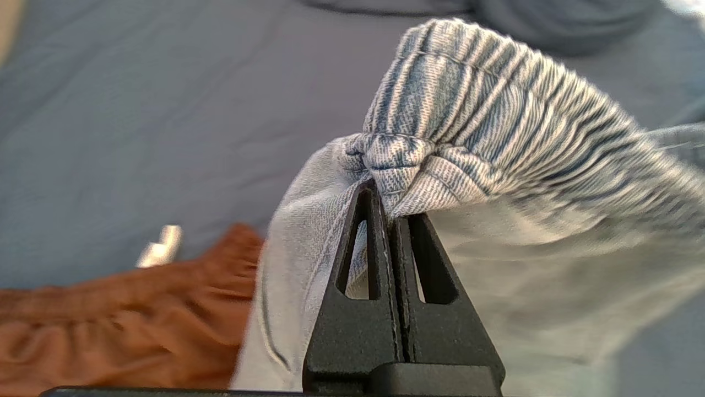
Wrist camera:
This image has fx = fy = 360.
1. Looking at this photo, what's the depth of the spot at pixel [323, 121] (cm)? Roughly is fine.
58 cm
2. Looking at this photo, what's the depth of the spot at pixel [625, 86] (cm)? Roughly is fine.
82 cm
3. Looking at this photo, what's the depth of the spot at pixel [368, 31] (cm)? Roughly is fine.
73 cm
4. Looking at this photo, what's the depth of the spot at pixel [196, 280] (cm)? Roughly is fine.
39 cm
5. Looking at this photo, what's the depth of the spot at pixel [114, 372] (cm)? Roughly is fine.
33 cm
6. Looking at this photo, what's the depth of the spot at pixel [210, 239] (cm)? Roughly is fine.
44 cm
